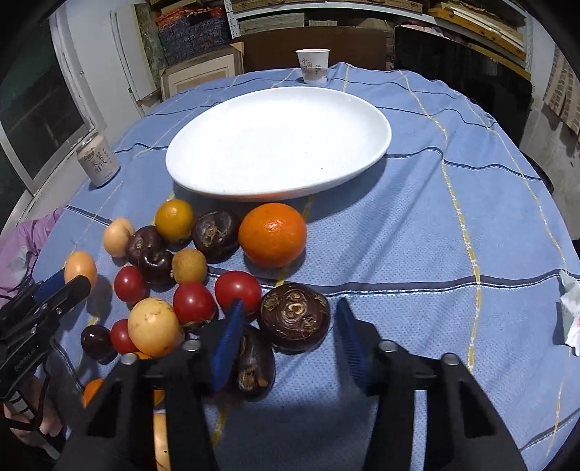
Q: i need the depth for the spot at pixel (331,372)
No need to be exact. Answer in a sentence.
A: The camera is 115 mm from the spot at pixel (331,372).
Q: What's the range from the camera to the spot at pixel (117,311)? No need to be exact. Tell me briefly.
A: Looks like 151 mm.
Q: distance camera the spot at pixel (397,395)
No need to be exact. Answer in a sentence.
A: I'd estimate 51 mm.
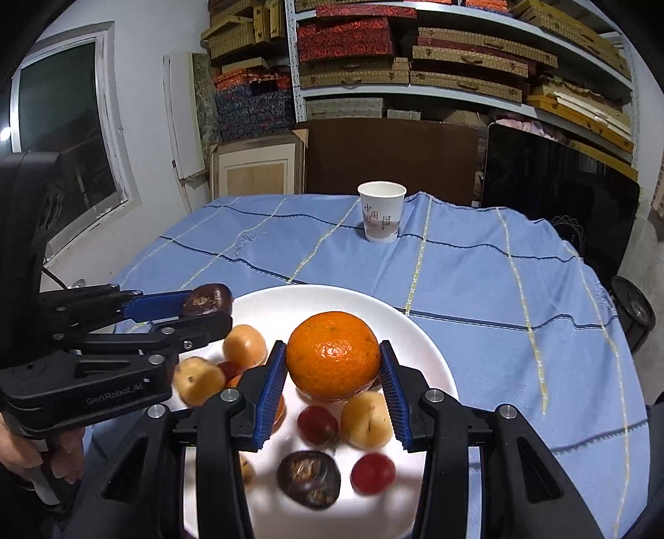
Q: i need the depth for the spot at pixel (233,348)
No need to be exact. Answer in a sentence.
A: The camera is 212 mm from the spot at pixel (233,348).
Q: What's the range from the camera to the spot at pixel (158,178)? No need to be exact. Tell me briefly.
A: Looks like 1091 mm.
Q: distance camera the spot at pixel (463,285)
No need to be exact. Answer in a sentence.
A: I'd estimate 306 mm.
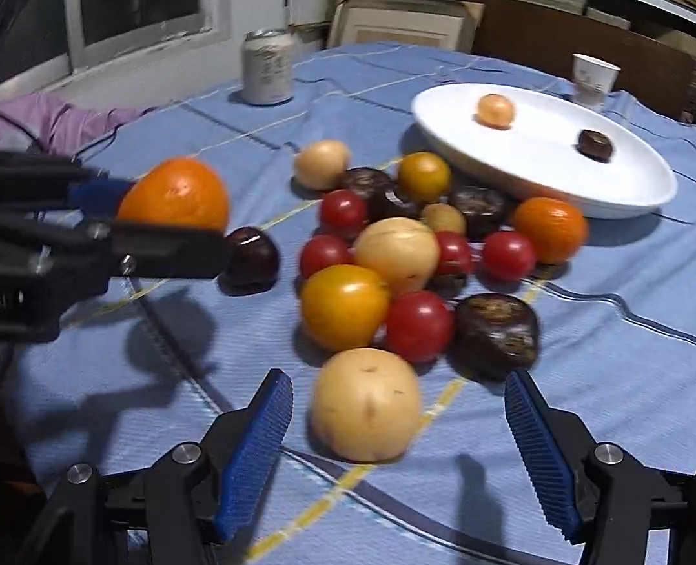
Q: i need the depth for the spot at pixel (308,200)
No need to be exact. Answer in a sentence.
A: The camera is 279 mm from the spot at pixel (308,200).
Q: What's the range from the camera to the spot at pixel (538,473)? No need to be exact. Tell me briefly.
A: Looks like 81 mm.
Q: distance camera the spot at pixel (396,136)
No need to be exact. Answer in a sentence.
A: I'd estimate 365 mm.
